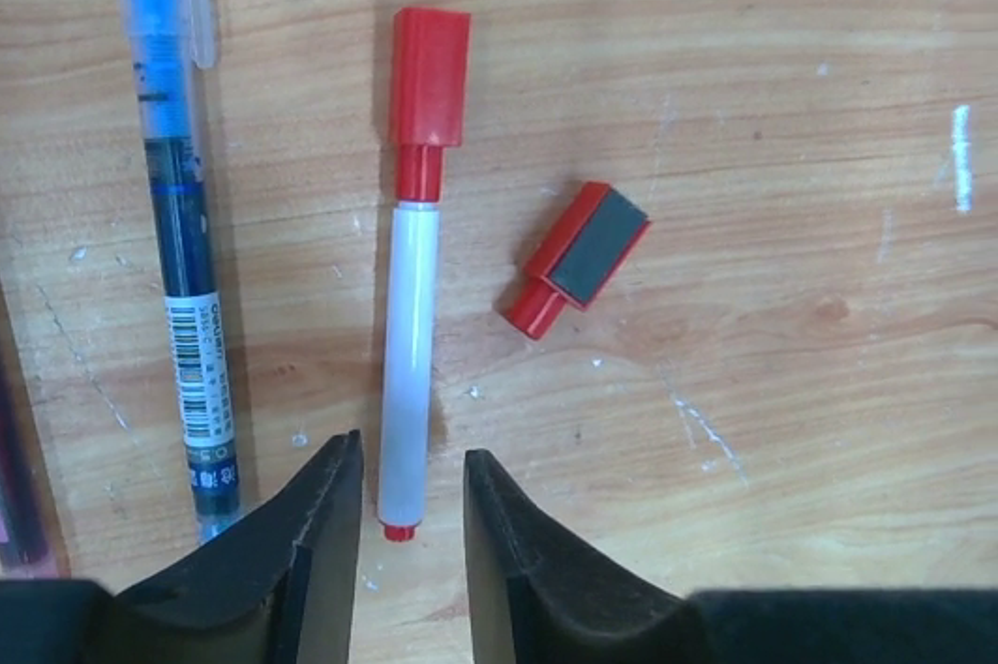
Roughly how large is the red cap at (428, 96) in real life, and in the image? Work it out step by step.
Physical size ~ 3.3 cm
Edges: (424, 201), (432, 10)
Size in pixels = sqrt((432 - 424)**2 + (201 - 10)**2) = 191 px
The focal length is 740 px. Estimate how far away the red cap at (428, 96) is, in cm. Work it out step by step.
Distance from the camera = focal length * physical size / size in pixels = 740 * 3.3 / 191 = 12.8 cm
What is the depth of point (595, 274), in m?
0.148
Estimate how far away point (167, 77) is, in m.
0.124
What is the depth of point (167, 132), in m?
0.126
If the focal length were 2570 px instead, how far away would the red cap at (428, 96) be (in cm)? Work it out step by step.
Distance from the camera = focal length * physical size / size in pixels = 2570 * 3.3 / 191 = 44.4 cm
